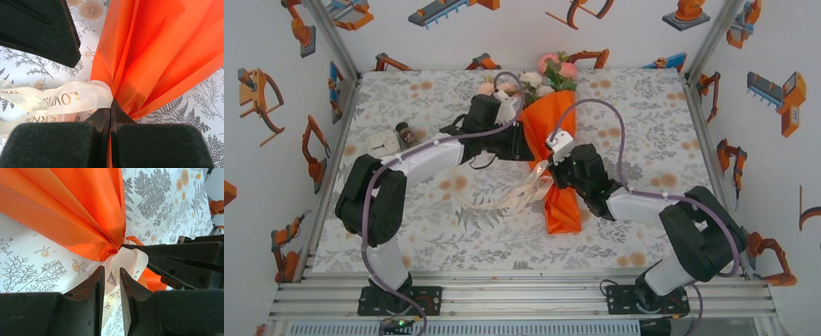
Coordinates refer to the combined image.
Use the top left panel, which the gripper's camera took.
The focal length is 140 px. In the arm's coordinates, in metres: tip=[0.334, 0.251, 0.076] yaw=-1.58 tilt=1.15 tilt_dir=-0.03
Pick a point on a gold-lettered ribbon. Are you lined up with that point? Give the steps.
Gold-lettered ribbon: at (77, 98)
Spot straight below the gripper: (111, 101)
Offset right in the picture ≈ -0.027 m
Offset up in the picture ≈ -0.005 m, ignoring height (the point only appears above the landing spot because of the viewpoint)
Picture right, in the arm's axes = (cos(yaw), sin(yaw)) = (cos(-1.58), sin(-1.58)) = (-0.009, -1.000)
Picture up, in the arm's axes = (-sin(yaw), cos(yaw)) = (1.000, -0.009)
Move = offset right × picture right + offset up × picture up = -0.027 × (-0.009, -1.000) + (-0.005) × (1.000, -0.009) = (-0.005, 0.027) m
New position = tip + move = (0.334, 0.251) + (-0.005, 0.027) = (0.329, 0.278) m
Length of the move = √((-0.005)² + 0.027²) = 0.027 m
Lined up (within 0.02 m)? 0.027 ≥ 0.02, so no
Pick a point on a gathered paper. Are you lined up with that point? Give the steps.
Gathered paper: at (164, 53)
Spot straight below the gripper: (111, 101)
Offset right in the picture ≈ 0.057 m
Offset up in the picture ≈ 0.049 m
Picture right, in the arm's axes = (cos(yaw), sin(yaw)) = (cos(-1.58), sin(-1.58)) = (-0.009, -1.000)
Picture up, in the arm's axes = (-sin(yaw), cos(yaw)) = (1.000, -0.009)
Move = offset right × picture right + offset up × picture up = 0.057 × (-0.009, -1.000) + 0.049 × (1.000, -0.009) = (0.048, -0.057) m
New position = tip + move = (0.334, 0.251) + (0.048, -0.057) = (0.382, 0.194) m
Length of the move = √(0.048² + (-0.057)²) = 0.075 m
Lined up (within 0.02 m)? 0.075 ≥ 0.02, so no
